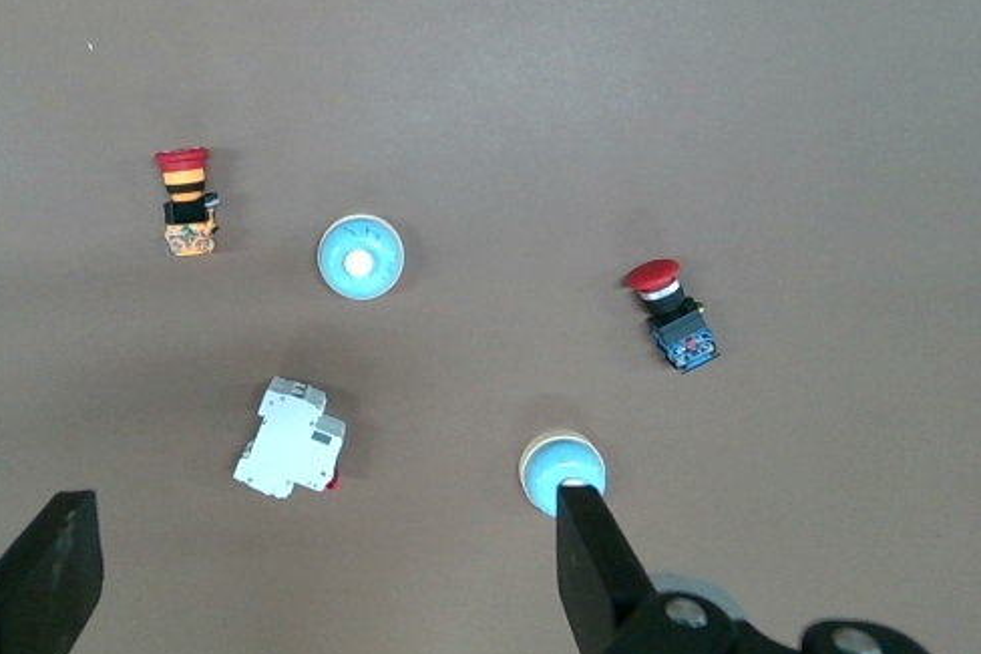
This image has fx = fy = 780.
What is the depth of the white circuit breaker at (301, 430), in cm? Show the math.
Real size ≈ 8.4 cm
Edges: (276, 496), (318, 389)
Size in the image = √((318 - 276)² + (496 - 389)²) = 115 px
Distance from the camera = focal length · real size / size in the image = 780 · 8.4 / 115 = 57.0 cm
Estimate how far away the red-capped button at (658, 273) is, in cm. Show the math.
Real size ≈ 3.5 cm
Edges: (632, 285), (678, 265)
Size in the image = √((678 - 632)² + (285 - 265)²) = 50 px
Distance from the camera = focal length · real size / size in the image = 780 · 3.5 / 50 = 54.6 cm
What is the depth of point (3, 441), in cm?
61.2
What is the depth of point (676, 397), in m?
0.59
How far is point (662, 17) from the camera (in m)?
0.57
